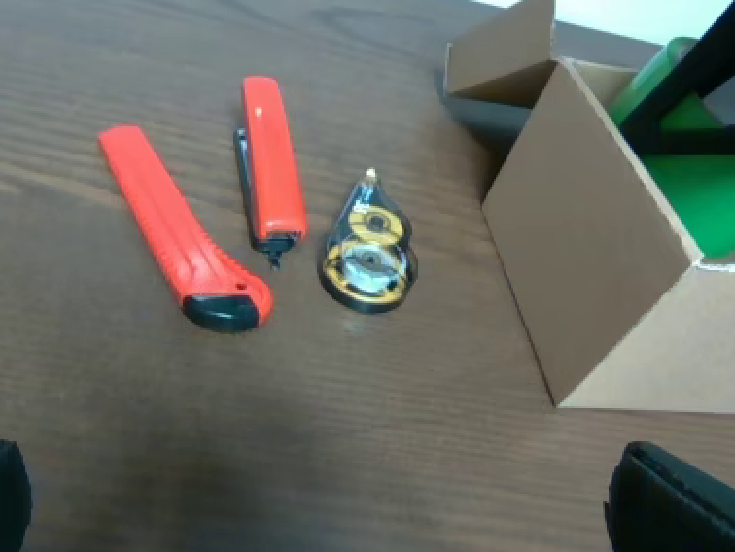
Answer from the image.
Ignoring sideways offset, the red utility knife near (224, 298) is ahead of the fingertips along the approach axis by 16 cm.
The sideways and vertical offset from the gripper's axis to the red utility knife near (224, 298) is 4 cm to the left and 6 cm down.
